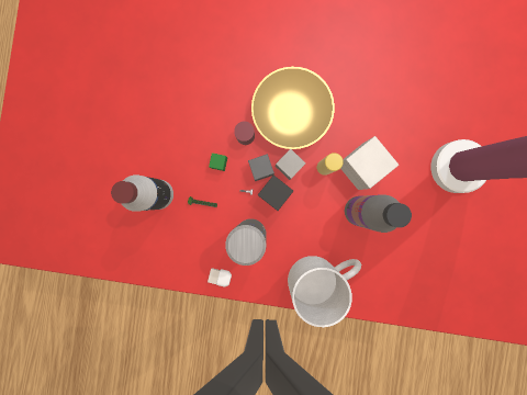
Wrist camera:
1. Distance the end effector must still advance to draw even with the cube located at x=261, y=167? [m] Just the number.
0.340
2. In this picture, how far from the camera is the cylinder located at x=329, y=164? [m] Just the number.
0.434
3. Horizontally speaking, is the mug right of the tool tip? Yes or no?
Yes.
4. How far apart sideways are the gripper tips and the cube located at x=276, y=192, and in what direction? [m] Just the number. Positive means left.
-0.019
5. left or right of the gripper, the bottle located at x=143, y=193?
left
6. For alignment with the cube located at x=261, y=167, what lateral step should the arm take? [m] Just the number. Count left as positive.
0.005
